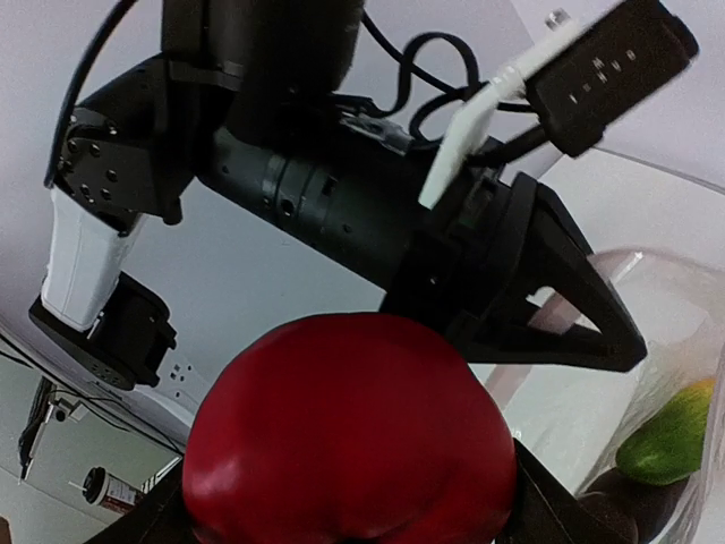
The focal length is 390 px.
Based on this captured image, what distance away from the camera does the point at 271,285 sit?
640 millimetres

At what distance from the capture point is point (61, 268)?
0.22m

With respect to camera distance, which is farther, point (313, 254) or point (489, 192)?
point (313, 254)

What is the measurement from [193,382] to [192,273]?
249mm

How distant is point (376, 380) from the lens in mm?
73

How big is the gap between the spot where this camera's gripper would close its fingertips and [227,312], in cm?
59.0

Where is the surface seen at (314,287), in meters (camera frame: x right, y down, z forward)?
(-0.068, 0.025, 0.662)

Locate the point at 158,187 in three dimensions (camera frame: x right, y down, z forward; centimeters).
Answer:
(-8.1, -3.5, 14.4)

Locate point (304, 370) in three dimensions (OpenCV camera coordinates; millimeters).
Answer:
(-10, 19, 73)

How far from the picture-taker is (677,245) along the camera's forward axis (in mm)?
398

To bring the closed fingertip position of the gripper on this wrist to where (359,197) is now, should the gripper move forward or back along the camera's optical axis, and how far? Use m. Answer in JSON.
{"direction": "forward", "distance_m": 0.036}

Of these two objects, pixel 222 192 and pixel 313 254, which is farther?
pixel 313 254

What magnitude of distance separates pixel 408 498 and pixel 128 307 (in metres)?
0.34

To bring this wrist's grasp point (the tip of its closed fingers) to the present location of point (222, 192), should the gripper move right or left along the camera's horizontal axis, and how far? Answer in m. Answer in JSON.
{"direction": "left", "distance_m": 0.056}

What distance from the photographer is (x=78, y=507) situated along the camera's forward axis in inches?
48.25

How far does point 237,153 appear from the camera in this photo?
0.476 feet

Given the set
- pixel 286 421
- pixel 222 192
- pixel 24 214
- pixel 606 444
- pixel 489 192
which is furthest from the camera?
pixel 24 214

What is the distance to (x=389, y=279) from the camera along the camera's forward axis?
13.5 centimetres

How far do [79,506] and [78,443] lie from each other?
0.36 metres

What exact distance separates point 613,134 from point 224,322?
77.2 centimetres

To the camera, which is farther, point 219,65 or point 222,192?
point 222,192

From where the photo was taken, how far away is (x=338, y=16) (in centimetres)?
10.4

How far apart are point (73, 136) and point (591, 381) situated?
50.8 centimetres

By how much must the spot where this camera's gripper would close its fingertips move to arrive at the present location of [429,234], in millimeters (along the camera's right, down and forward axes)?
(20, -62, 7)

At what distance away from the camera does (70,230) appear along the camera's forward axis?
0.19m

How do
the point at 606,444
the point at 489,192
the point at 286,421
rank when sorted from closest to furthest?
the point at 286,421 → the point at 489,192 → the point at 606,444
